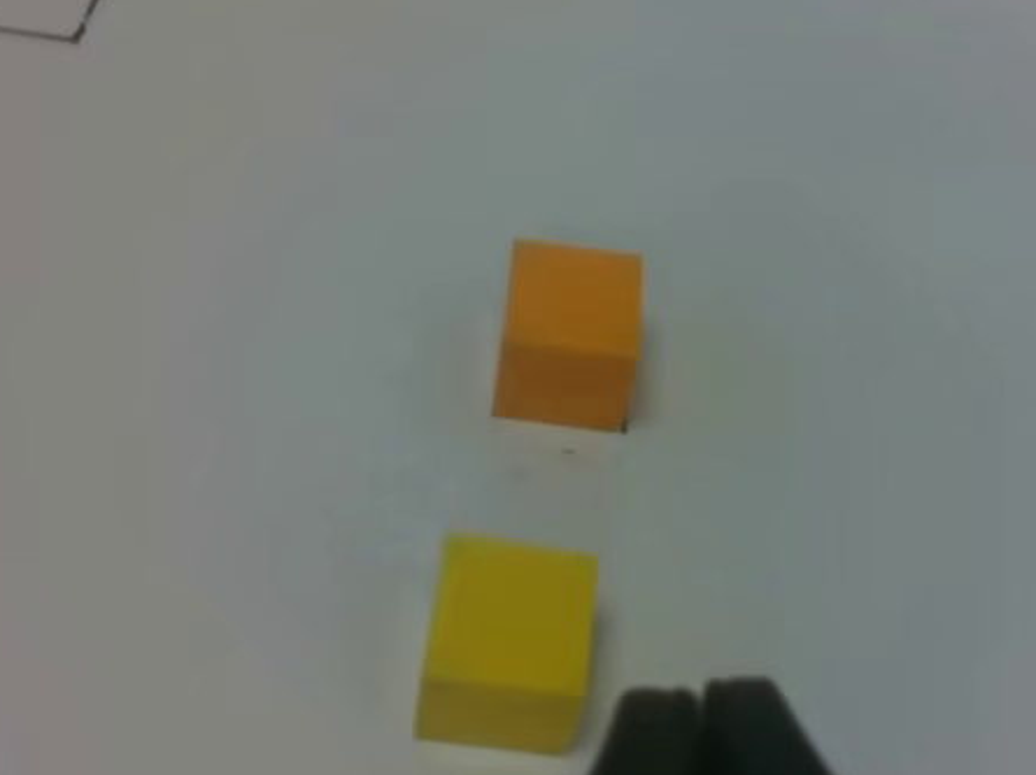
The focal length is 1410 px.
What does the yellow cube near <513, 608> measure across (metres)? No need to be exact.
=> 0.04 metres wide.
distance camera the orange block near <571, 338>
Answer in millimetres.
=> Around 417 millimetres.
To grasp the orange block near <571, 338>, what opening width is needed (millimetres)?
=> 41 millimetres, roughly.
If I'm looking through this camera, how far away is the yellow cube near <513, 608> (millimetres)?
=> The yellow cube near <513, 608> sits about 363 millimetres away.
